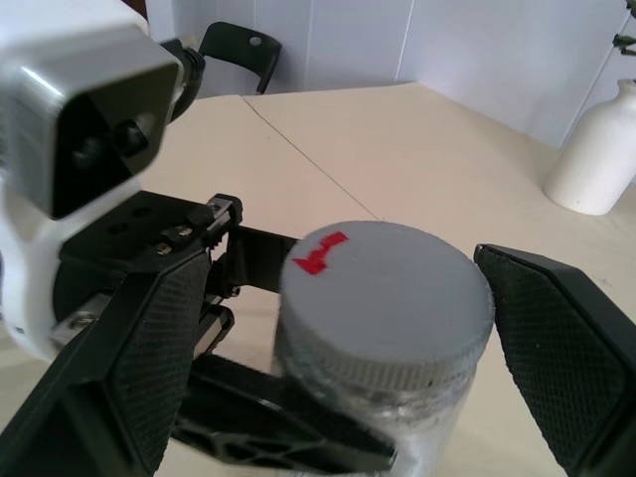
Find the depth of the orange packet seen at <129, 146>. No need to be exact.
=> I can't answer that: there isn't an orange packet in the photo.
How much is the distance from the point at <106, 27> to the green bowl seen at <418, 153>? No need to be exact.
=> I can't find the green bowl in this picture.
